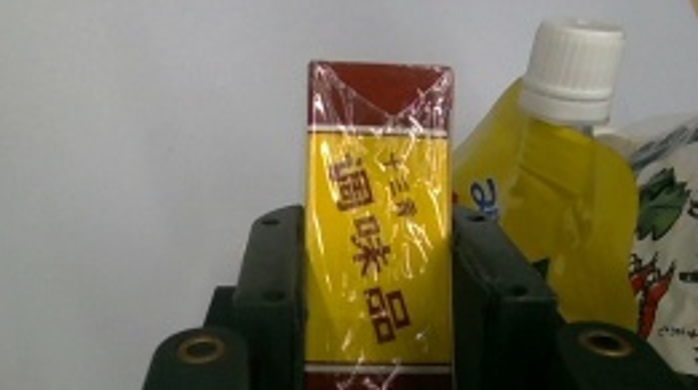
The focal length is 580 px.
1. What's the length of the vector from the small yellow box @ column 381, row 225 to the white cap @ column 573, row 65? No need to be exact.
0.07 m.
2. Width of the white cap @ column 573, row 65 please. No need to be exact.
0.02 m.
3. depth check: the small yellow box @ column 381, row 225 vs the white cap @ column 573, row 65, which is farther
The white cap.
